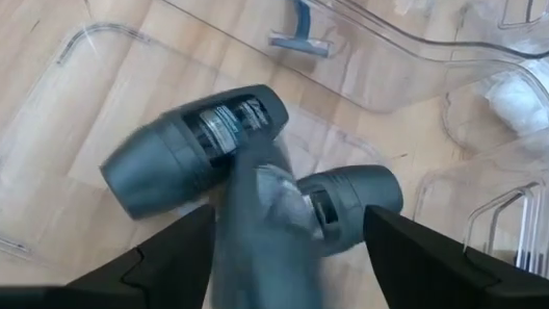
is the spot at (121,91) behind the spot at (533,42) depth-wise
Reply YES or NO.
YES.
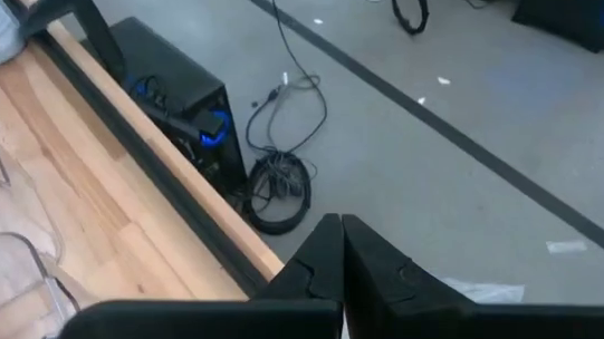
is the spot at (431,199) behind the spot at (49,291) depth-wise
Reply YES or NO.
YES.
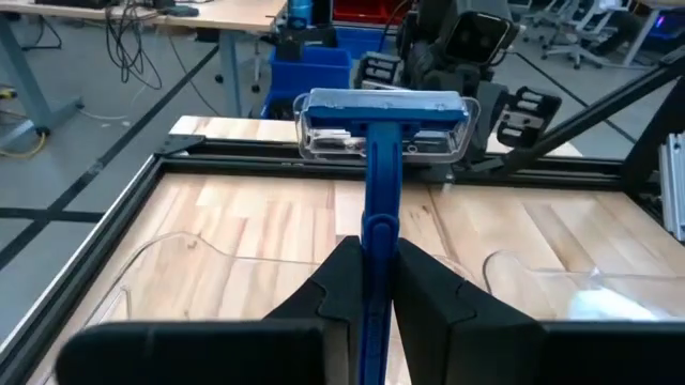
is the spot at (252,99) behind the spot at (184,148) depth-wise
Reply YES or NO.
YES.
